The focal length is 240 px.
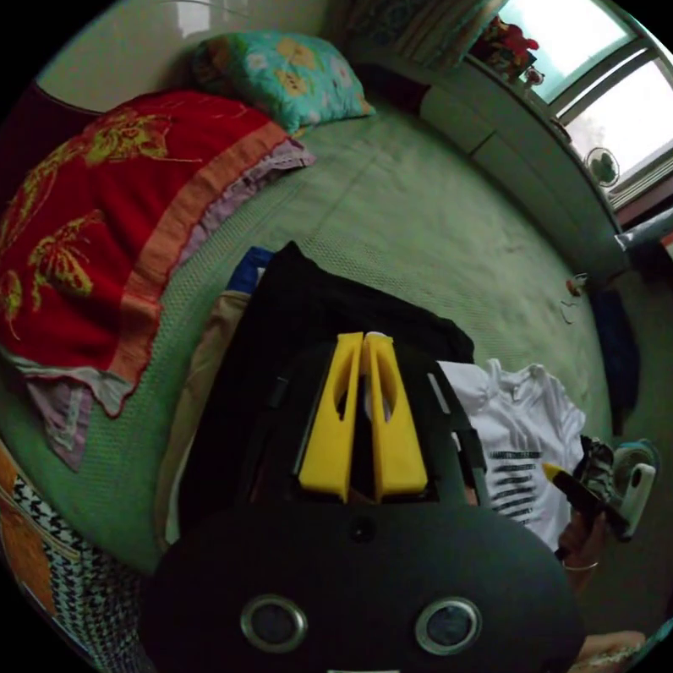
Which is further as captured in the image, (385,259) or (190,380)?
(385,259)

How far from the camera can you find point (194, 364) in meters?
0.213

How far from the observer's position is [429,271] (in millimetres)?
437

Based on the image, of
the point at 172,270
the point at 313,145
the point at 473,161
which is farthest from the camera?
the point at 473,161

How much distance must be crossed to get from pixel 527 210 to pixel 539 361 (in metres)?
1.106

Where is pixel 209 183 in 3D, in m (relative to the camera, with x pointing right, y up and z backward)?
(-0.192, 0.224, -0.285)

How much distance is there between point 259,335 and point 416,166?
2.443ft

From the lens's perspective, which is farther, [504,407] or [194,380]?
[504,407]

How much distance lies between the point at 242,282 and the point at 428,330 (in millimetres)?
215

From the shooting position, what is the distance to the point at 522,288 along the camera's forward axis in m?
0.594

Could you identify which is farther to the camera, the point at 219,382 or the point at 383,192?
the point at 383,192

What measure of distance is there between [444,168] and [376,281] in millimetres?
692

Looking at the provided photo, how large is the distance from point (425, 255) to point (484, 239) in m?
0.314

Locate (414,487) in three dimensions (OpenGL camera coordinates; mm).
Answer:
(22, -43, -57)

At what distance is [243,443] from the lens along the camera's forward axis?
0.539 ft

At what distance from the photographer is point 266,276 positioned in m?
0.199

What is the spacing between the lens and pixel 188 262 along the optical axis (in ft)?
0.970

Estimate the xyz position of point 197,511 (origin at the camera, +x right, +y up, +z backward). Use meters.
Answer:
(-0.121, -0.140, -0.146)

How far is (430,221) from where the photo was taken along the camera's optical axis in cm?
51.3

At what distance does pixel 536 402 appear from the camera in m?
0.428

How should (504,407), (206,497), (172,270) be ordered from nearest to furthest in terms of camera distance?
(206,497) → (172,270) → (504,407)

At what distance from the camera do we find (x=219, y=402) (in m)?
0.167

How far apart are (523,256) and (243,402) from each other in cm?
100.6
